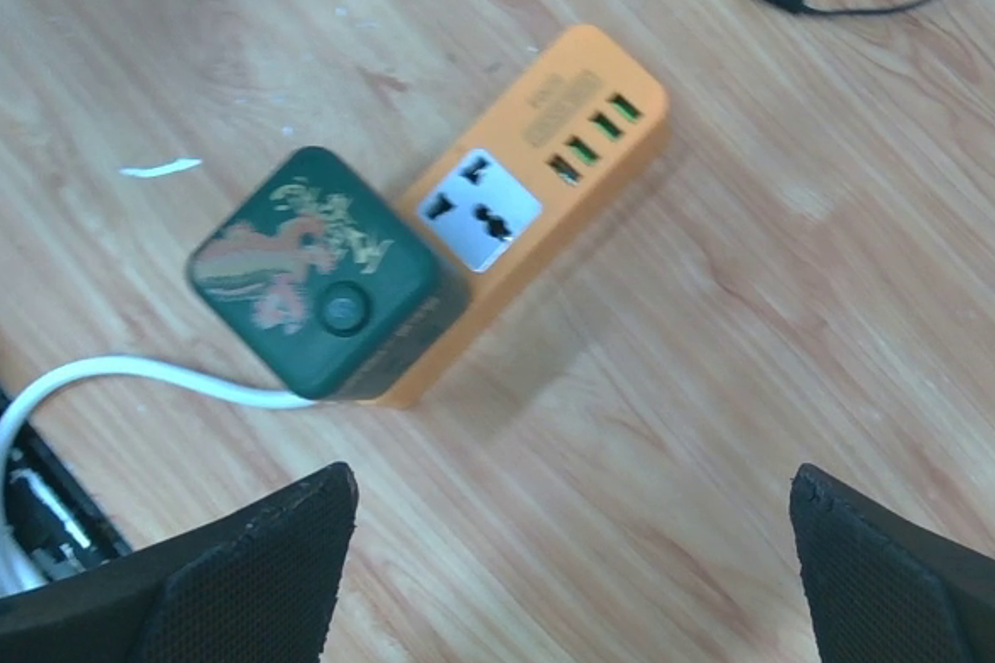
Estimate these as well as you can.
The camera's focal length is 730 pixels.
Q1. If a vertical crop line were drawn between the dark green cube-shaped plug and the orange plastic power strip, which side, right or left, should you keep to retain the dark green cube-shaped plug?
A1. left

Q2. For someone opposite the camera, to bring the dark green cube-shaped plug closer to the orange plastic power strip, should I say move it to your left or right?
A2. left

